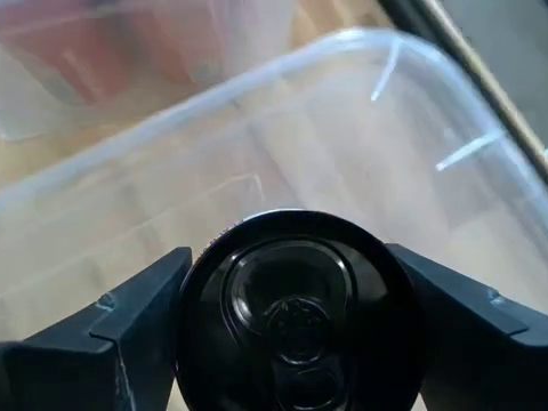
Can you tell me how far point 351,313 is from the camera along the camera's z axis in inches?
3.46

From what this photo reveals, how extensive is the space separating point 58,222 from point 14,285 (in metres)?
0.05

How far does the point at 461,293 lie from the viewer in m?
0.08

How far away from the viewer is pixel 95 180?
0.862 ft

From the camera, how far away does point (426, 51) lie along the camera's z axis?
0.934 feet

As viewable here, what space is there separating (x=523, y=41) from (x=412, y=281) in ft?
5.14

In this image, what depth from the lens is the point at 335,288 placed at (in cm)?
8.9

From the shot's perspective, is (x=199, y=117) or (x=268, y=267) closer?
(x=268, y=267)

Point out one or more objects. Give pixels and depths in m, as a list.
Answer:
- black can (290, 308): 0.088 m

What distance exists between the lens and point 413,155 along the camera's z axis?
10.68 inches

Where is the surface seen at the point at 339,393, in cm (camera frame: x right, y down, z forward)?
(1.5, 4.2, 8.4)

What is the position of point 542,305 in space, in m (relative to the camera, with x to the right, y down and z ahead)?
(0.177, 0.066, 0.249)

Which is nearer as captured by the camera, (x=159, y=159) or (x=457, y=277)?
(x=457, y=277)

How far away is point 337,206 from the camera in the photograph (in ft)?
0.86

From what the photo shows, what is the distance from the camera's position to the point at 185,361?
0.09m

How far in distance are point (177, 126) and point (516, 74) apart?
1.38 meters

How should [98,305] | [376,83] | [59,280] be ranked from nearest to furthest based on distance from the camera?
[98,305], [59,280], [376,83]

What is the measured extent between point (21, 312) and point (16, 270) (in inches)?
1.14
